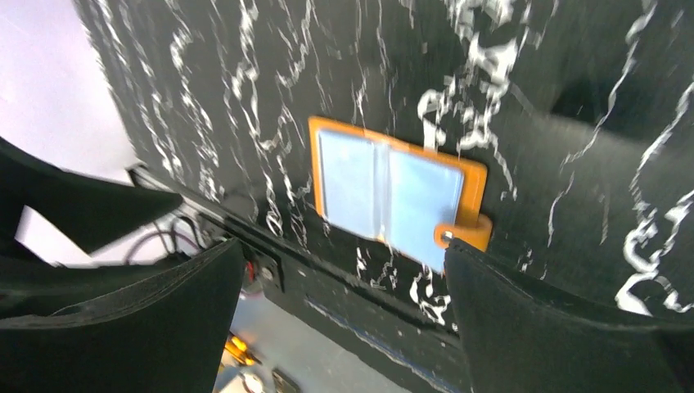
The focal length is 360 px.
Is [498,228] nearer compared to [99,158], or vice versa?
[498,228]

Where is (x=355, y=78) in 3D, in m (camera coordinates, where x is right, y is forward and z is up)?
(0.006, 0.269, 0.092)

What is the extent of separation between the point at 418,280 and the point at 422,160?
129mm

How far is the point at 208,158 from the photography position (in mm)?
475

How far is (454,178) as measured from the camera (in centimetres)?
24.2

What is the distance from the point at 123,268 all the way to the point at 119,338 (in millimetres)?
134

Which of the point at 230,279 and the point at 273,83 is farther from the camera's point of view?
the point at 273,83

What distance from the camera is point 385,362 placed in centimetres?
43.4

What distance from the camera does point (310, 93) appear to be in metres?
0.305

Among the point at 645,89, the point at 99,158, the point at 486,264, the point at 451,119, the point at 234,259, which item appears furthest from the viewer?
the point at 99,158

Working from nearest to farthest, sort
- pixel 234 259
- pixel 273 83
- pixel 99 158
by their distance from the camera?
pixel 234 259 → pixel 273 83 → pixel 99 158

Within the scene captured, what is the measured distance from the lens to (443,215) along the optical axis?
260 mm

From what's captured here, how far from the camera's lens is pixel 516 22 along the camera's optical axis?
18.8cm

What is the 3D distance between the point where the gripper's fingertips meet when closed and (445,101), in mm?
136

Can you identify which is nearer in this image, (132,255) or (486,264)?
(486,264)

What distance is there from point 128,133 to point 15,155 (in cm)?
44.7

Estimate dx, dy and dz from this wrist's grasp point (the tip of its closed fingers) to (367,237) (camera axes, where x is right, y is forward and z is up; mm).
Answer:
(21, 179, -15)

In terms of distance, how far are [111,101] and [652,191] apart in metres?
0.729

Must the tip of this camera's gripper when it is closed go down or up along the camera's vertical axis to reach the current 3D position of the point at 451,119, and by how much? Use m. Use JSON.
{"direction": "up", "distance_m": 0.073}

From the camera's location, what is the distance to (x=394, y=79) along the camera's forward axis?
0.817 feet

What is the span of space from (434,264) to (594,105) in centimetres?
15.8

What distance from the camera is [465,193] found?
245 millimetres

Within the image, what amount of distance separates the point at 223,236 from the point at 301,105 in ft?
1.036

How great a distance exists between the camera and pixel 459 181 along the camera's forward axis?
9.49 inches

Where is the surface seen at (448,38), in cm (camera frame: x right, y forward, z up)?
(6.1, 21.4, 9.8)

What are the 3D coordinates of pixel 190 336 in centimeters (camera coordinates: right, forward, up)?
(-4.3, 9.7, -3.7)

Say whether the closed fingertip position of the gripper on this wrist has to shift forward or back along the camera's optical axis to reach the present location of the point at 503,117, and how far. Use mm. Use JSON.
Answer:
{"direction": "forward", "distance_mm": 66}
